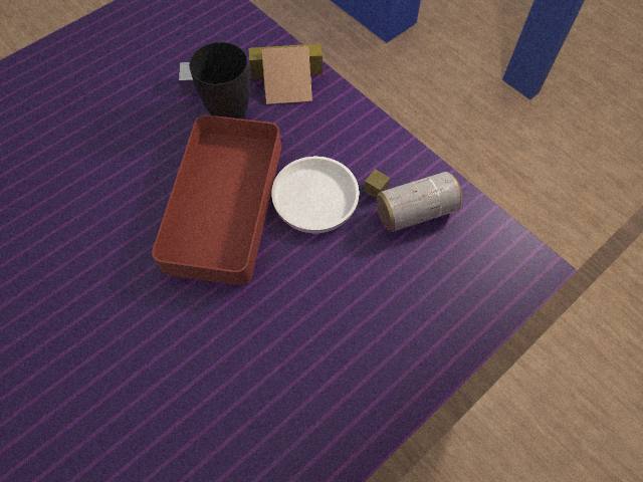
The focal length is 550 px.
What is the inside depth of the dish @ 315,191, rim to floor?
roughly 0.7 in
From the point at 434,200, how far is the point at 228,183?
roughly 13.5 in
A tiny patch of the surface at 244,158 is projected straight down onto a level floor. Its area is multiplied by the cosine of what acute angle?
roughly 0 deg
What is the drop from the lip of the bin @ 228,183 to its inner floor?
roughly 1.8 in
